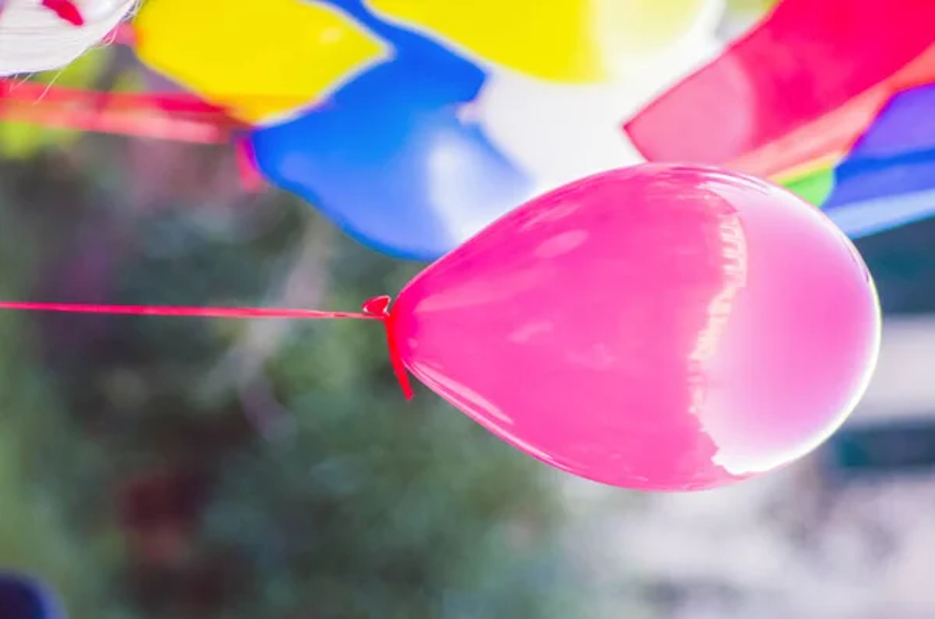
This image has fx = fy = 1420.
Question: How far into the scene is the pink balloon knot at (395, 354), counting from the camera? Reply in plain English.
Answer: The camera is separated from the pink balloon knot at (395, 354) by 970 mm.

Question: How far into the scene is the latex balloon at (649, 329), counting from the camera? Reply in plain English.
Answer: The camera is separated from the latex balloon at (649, 329) by 883 mm.

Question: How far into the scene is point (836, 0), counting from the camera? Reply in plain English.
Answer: The camera is separated from point (836, 0) by 1056 mm.

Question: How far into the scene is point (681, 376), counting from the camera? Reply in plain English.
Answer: The camera is separated from point (681, 376) by 883 mm.

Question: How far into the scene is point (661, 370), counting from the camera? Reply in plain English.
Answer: The camera is separated from point (661, 370) by 884 mm.

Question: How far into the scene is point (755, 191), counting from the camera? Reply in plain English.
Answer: The camera is separated from point (755, 191) by 909 mm.

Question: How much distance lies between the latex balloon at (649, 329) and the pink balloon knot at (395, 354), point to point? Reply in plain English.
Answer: In the real scene, the latex balloon at (649, 329) and the pink balloon knot at (395, 354) are separated by 185 mm, point to point.

